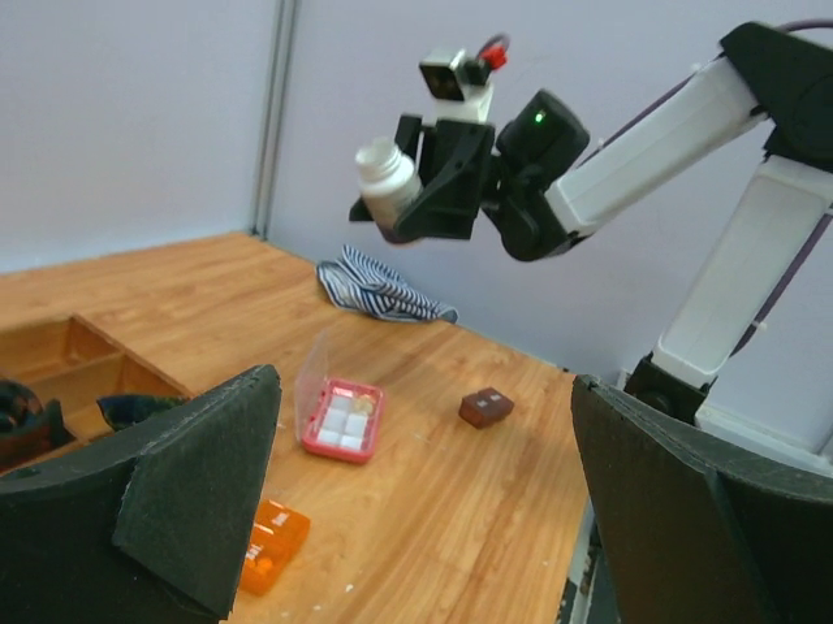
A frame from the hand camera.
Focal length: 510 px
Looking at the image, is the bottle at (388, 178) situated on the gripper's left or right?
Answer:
left
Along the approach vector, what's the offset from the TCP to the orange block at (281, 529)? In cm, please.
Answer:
2.9
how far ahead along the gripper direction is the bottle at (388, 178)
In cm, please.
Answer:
26.0
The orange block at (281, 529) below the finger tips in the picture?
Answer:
yes
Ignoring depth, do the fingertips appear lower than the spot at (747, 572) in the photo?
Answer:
no
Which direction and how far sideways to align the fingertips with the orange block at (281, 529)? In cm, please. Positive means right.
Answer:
-10.0
